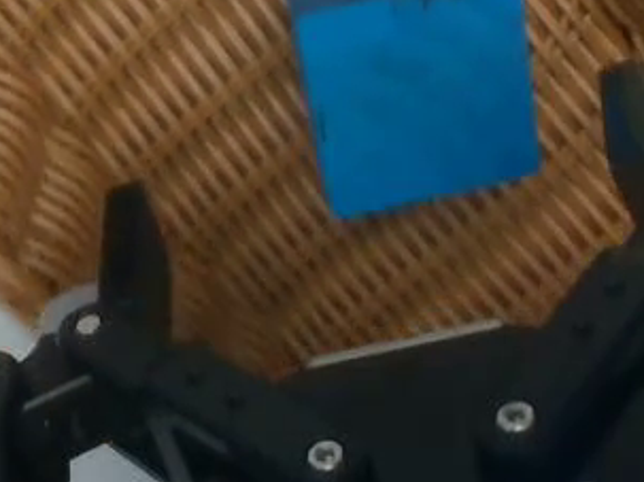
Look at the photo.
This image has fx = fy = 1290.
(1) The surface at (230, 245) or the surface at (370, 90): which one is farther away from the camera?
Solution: surface at (230, 245)
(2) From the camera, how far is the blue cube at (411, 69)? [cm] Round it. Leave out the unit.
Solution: 29
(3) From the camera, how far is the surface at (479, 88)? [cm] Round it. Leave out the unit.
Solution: 29
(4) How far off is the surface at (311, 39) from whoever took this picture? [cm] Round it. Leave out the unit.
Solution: 29
